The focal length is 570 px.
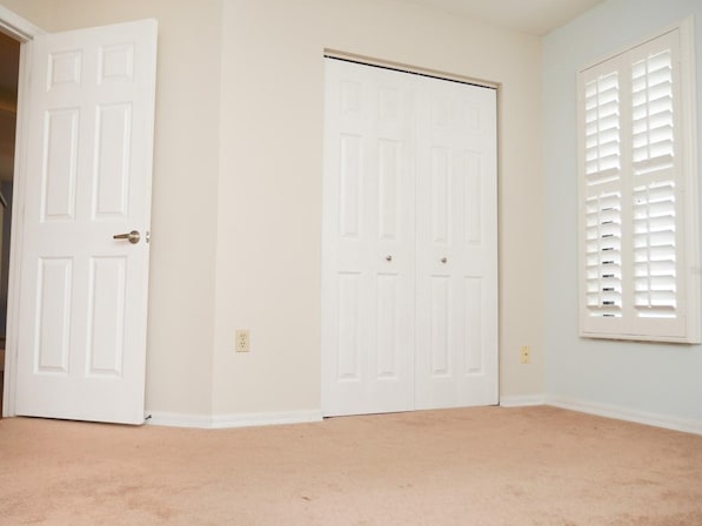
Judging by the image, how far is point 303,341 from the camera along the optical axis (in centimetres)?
316

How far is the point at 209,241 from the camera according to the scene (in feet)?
9.86

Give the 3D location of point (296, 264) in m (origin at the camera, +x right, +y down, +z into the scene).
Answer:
(-0.30, 0.01, 3.18)

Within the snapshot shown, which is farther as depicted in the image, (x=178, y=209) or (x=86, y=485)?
(x=178, y=209)

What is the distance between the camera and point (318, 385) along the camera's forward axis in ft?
10.4

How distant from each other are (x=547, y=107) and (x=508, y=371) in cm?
183

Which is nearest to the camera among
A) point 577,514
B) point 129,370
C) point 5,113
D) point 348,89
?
point 577,514

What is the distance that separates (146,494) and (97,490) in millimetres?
181

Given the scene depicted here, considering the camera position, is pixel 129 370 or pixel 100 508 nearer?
pixel 100 508

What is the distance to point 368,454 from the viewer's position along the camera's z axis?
236 centimetres

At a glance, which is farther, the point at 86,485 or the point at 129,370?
the point at 129,370

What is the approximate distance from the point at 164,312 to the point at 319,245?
0.91m

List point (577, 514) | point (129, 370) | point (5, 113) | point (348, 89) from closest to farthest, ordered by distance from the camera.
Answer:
point (577, 514)
point (129, 370)
point (348, 89)
point (5, 113)

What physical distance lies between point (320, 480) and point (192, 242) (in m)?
1.55

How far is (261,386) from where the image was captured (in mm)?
3040

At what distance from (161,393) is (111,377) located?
26cm

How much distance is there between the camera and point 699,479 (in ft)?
6.66

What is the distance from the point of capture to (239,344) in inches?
119

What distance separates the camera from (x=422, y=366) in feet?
11.5

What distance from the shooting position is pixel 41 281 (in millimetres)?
3084

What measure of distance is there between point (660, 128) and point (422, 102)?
1375 millimetres

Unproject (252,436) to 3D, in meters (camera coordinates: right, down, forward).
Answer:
(-0.47, 0.82, 2.71)

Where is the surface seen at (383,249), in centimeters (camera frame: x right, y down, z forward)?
(20, -8, 346)
